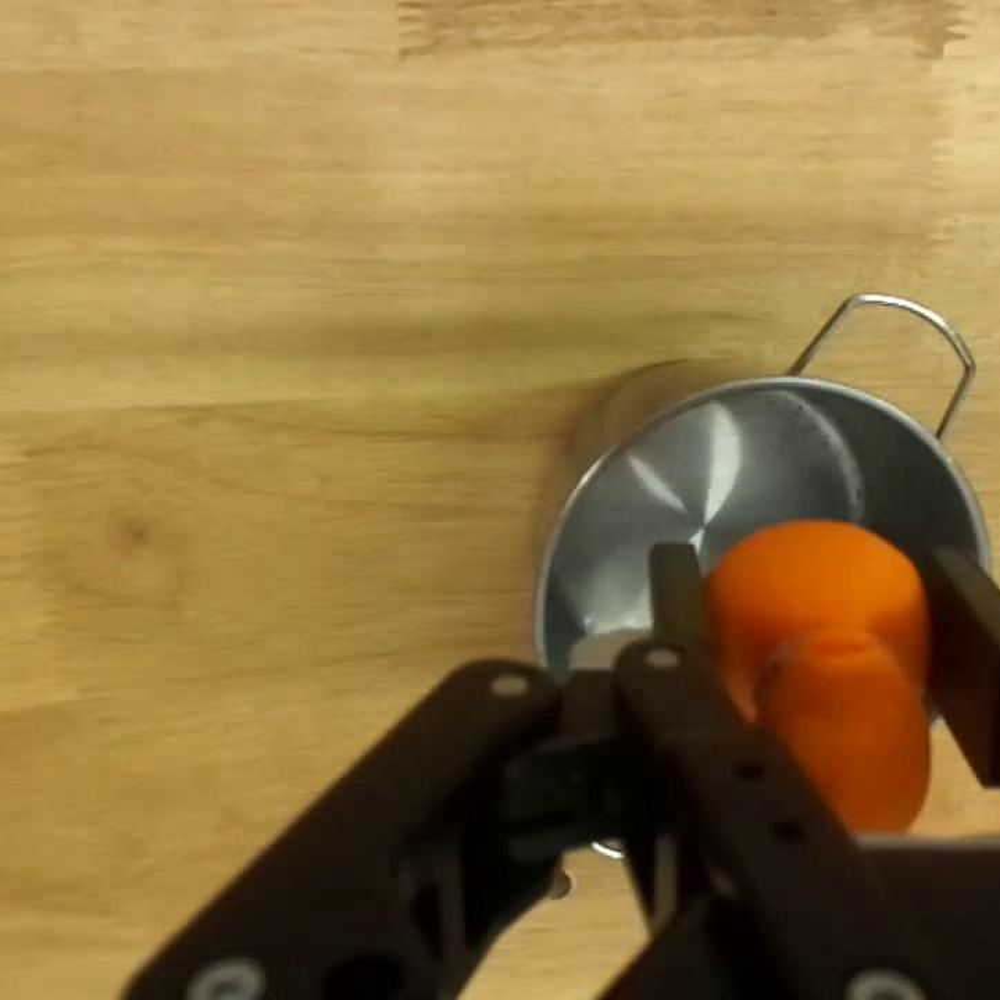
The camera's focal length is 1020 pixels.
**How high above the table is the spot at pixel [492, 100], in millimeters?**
0

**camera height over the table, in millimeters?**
257

